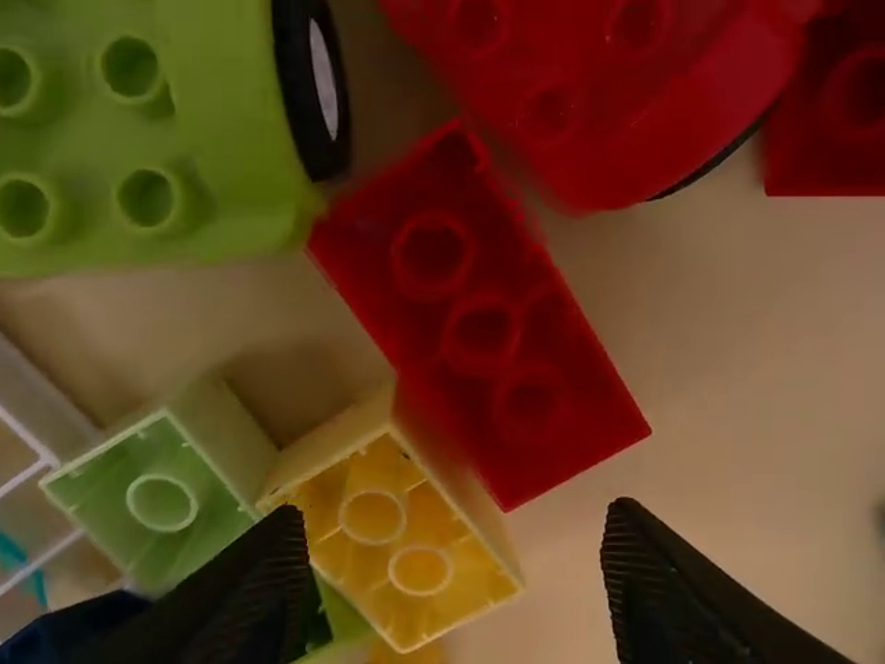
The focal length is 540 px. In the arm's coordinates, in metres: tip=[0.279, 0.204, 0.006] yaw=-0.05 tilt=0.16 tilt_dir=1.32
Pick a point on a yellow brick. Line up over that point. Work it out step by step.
Yellow brick: at (398, 531)
Spot straight below the gripper: (455, 497)
Offset right in the image ≈ -0.012 m
Offset up in the image ≈ -0.009 m
Image right, in the arm's axes = (cos(yaw), sin(yaw)) = (cos(-0.05), sin(-0.05)) = (0.999, -0.050)
Image up, in the arm's axes = (-sin(yaw), cos(yaw)) = (0.050, 0.999)
Move = offset right × image right + offset up × image up = -0.012 × (0.999, -0.050) + (-0.009) × (0.050, 0.999) = (-0.012, -0.008) m
Goal = tip + move = (0.279, 0.204) + (-0.012, -0.008) = (0.267, 0.196) m
Length of the move = √((-0.012)² + (-0.008)²) = 0.014 m
Lined up before moving (within 0.02 m)? 0.014 < 0.02, so yes
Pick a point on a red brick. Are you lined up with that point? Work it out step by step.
Red brick: at (477, 325)
Spot straight below the gripper: (455, 497)
Offset right in the image ≈ 0.004 m
Offset up in the image ≈ 0.034 m
Image right, in the arm's axes = (cos(yaw), sin(yaw)) = (cos(-0.05), sin(-0.05)) = (0.999, -0.050)
Image up, in the arm's axes = (-sin(yaw), cos(yaw)) = (0.050, 0.999)
Move = offset right × image right + offset up × image up = 0.004 × (0.999, -0.050) + 0.034 × (0.050, 0.999) = (0.006, 0.034) m
Goal = tip + move = (0.279, 0.204) + (0.006, 0.034) = (0.285, 0.238) m
Length of the move = √(0.006² + 0.034²) = 0.035 m
Lined up (within 0.02 m)? 0.035 ≥ 0.02, so no
